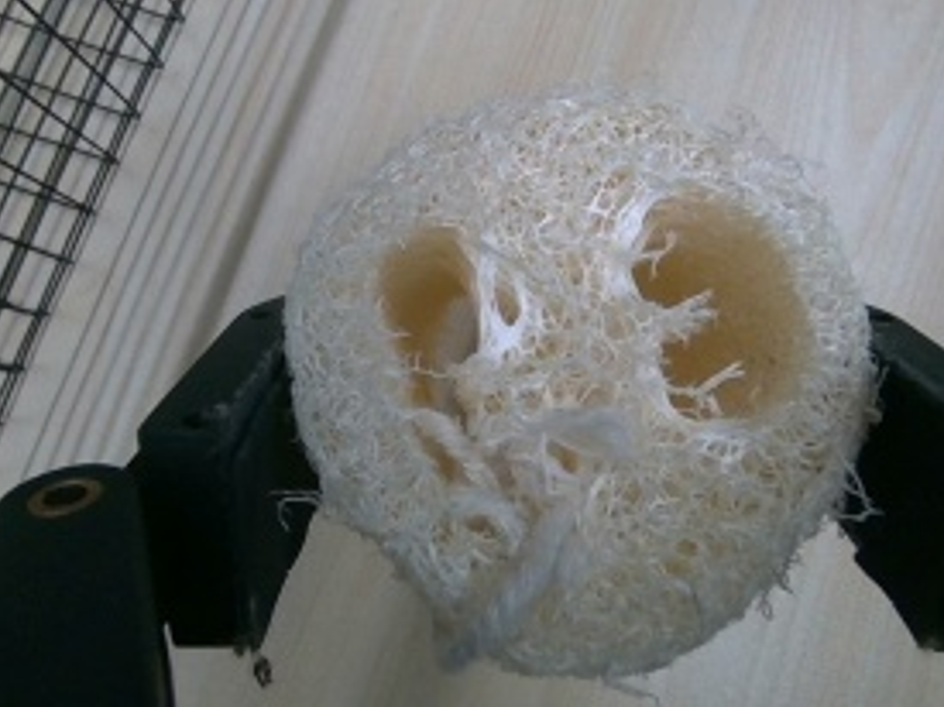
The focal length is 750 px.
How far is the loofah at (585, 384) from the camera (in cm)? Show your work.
Real size ~ 5.1 cm
Edges: (479, 110), (689, 650)
Apparent size = sqrt((689 - 479)**2 + (650 - 110)**2) = 579 px
Depth = focal length * real size / apparent size = 750 * 5.1 / 579 = 6.6 cm
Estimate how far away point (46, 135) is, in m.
0.18
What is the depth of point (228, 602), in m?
0.07
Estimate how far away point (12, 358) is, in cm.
17.5
